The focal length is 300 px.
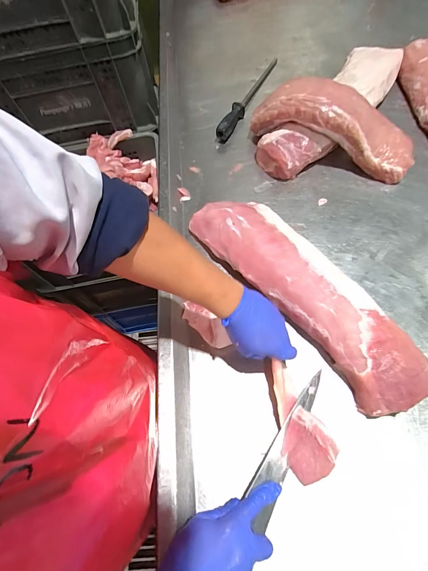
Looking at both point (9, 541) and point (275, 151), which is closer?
point (9, 541)

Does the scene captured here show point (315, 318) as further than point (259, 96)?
No

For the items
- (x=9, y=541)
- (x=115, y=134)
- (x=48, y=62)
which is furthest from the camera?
(x=115, y=134)

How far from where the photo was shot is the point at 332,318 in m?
0.47

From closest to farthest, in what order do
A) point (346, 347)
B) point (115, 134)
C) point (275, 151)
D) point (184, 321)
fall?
point (346, 347)
point (184, 321)
point (275, 151)
point (115, 134)

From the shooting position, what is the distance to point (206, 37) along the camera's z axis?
3.366 feet

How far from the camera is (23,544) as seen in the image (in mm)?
195

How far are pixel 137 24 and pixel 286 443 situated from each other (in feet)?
3.29

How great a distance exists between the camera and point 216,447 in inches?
24.25

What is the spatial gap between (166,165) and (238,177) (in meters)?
0.17

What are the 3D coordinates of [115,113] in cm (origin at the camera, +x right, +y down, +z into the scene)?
(-28.9, -50.6, 88.6)

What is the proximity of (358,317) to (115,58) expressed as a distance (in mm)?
842

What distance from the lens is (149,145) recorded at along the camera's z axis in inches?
37.40

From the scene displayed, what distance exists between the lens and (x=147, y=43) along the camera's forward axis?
1.19m

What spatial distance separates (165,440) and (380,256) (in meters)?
0.50

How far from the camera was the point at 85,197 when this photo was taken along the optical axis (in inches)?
11.56

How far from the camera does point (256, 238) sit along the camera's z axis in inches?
21.24

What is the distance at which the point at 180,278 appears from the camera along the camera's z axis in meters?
0.37

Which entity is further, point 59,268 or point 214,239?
point 214,239

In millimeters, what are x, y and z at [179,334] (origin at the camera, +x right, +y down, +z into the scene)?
(-60, 85, 529)

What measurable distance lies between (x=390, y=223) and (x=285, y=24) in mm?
933

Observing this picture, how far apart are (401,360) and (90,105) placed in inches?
38.97

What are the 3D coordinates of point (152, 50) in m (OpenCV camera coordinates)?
(-0.250, -0.948, 1.218)
